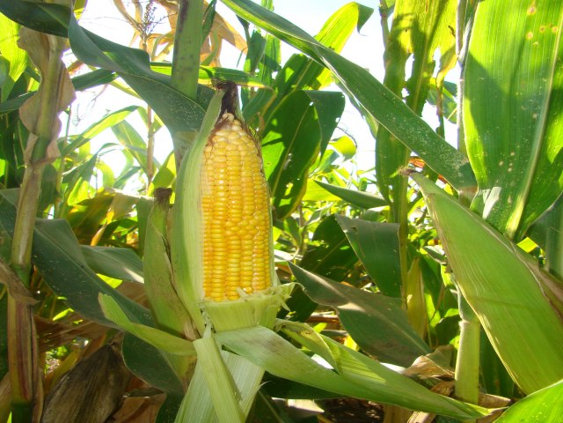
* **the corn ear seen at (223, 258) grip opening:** 0.072 m
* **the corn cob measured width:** 0.048 m
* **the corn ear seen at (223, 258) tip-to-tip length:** 0.245 m
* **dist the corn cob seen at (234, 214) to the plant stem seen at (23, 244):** 0.224 m
